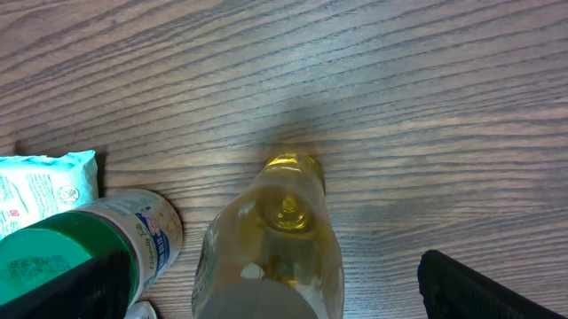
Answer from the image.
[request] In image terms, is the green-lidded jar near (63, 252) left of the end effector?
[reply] yes
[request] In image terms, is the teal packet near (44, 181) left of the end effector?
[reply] yes
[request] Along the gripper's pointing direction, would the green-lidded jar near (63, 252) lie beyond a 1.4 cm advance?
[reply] yes
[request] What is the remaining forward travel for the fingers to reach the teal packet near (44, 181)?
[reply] 9 cm
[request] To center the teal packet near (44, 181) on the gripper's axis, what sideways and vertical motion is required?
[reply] left 16 cm, then down 2 cm
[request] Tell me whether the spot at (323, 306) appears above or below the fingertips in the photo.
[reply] below
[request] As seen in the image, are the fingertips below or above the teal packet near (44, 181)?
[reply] below
